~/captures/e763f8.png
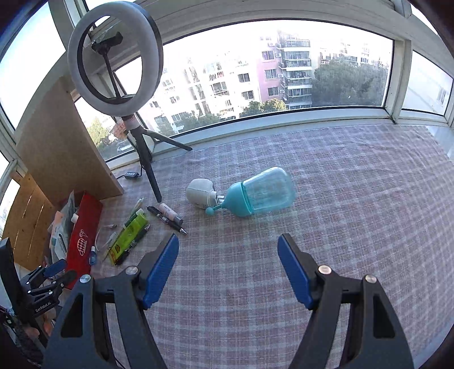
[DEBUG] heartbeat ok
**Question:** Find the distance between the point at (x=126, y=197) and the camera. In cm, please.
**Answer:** Roughly 45.7 cm

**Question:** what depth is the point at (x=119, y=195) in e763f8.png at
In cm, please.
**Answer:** Roughly 47.1 cm

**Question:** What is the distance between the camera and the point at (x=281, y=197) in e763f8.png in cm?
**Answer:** Roughly 28.6 cm

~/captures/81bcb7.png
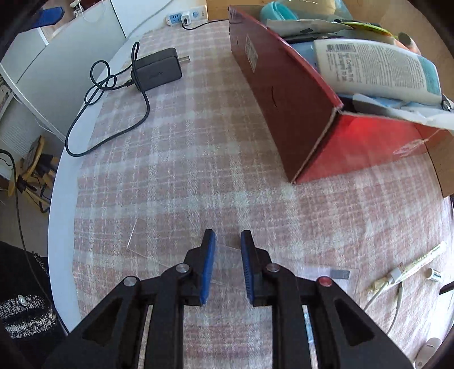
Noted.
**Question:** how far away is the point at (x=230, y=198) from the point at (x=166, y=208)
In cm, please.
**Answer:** Roughly 5.7 cm

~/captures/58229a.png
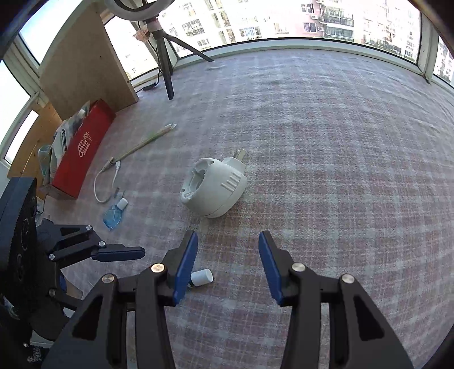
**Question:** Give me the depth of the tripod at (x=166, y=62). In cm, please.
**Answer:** Roughly 30.9 cm

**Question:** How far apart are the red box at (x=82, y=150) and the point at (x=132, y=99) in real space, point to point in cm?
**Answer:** Roughly 21.1 cm

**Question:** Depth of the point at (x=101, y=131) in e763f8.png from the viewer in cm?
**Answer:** Roughly 46.6 cm

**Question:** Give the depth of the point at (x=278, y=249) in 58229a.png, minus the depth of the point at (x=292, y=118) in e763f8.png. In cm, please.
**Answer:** -36.0 cm

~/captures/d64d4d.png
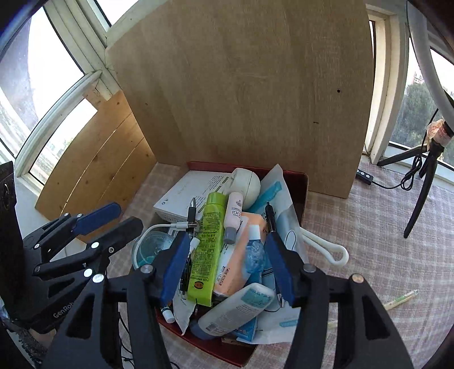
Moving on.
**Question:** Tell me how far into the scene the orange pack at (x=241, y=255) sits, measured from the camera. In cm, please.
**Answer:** Roughly 18.9 cm

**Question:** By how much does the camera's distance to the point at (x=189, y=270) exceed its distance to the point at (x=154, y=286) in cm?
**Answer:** Roughly 14.3 cm

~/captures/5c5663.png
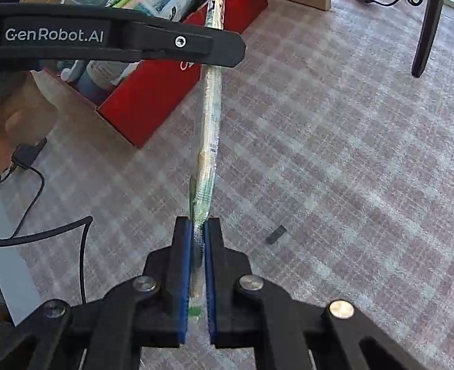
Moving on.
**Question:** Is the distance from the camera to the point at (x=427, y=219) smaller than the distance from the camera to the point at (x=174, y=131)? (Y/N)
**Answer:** Y

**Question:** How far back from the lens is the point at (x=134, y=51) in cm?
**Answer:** Roughly 9.3 cm

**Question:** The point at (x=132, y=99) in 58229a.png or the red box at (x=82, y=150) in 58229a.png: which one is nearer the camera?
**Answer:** The red box at (x=82, y=150) in 58229a.png

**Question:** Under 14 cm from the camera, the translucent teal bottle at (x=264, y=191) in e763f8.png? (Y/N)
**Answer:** N

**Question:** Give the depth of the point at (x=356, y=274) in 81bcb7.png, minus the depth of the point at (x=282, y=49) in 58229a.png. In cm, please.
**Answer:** -22.7 cm

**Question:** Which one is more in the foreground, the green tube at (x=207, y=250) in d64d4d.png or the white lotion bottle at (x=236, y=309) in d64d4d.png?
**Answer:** The white lotion bottle

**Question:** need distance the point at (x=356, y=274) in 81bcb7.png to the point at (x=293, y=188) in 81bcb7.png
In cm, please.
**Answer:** Roughly 10.7 cm

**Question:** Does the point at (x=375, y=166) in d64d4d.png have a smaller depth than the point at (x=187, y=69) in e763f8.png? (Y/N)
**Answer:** Y

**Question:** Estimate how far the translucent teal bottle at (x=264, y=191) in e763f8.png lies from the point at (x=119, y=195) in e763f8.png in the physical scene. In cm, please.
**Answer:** Roughly 43.8 cm

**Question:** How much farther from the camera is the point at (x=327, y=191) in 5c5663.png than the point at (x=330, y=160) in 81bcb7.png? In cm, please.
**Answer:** 15.1 cm

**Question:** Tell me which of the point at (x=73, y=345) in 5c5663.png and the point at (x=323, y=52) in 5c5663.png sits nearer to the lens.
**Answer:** The point at (x=73, y=345) in 5c5663.png

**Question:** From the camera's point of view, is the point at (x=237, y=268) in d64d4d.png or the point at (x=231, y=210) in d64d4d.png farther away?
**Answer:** The point at (x=231, y=210) in d64d4d.png

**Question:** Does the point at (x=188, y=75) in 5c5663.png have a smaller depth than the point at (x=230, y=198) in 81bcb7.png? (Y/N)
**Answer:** N

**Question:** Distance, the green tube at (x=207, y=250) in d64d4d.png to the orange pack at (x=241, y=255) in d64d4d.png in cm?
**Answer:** Roughly 4.5 cm

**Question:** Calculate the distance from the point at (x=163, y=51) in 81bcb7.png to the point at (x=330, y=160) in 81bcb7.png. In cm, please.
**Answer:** Roughly 24.6 cm

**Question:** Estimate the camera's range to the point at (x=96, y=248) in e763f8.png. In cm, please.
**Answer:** Roughly 37.6 cm

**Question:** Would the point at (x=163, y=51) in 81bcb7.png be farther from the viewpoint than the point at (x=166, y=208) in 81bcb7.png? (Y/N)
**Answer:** Y

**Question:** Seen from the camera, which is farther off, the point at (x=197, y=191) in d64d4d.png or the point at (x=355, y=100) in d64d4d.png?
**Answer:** The point at (x=197, y=191) in d64d4d.png

